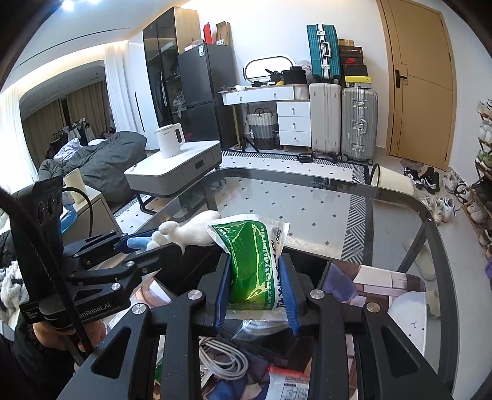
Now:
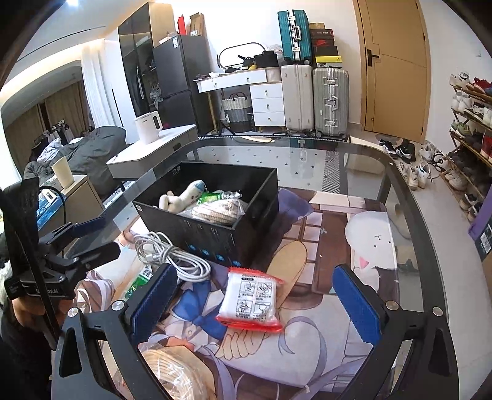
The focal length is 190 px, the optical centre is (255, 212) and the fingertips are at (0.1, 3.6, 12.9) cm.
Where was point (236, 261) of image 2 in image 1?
[278, 358]
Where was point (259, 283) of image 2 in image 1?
[301, 389]
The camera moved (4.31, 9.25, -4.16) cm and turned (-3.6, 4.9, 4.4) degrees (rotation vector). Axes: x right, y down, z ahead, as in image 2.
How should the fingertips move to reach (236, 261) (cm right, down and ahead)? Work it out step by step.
Same point in image 1: (278, 358)
Lens distortion: too large to triangulate
Depth by eye ≈ 20.2 cm
Right of the camera = (x - centre x) · depth / focal length = (236 - 255) · 20.2 / 190 = -2.0 cm
Down from the camera = (y - centre y) · depth / focal length = (261 - 212) · 20.2 / 190 = 5.2 cm
Offset = (right, down, depth) - fingertips = (-2.0, 5.2, 20.2) - (0.1, 3.6, 12.9) = (-2.1, 1.6, 7.3) cm
Between the fingers? no
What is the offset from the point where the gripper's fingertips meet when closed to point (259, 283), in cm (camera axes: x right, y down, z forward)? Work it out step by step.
Same point in image 1: (301, 389)
Lens distortion: too large to triangulate
Depth by eye ≈ 17.6 cm
Right of the camera ≈ 0.4 cm
Down from the camera ≈ 6.9 cm
Offset = (right, down, depth) - fingertips = (0.4, 6.9, 17.6) - (0.1, 3.6, 12.9) = (0.3, 3.3, 4.7) cm
Between the fingers? no
